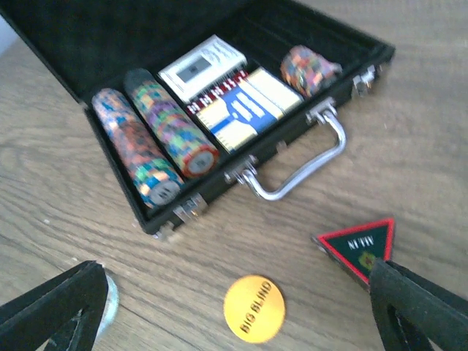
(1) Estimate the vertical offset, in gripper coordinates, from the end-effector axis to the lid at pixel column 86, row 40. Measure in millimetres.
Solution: Up by 75 mm.
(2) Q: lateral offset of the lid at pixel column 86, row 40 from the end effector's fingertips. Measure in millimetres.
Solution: Left by 176 mm.
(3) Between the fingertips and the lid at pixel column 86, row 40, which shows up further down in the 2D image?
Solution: The fingertips.
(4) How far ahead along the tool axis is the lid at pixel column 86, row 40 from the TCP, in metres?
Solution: Around 0.292 m.
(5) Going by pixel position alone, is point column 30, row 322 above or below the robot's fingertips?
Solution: Below.
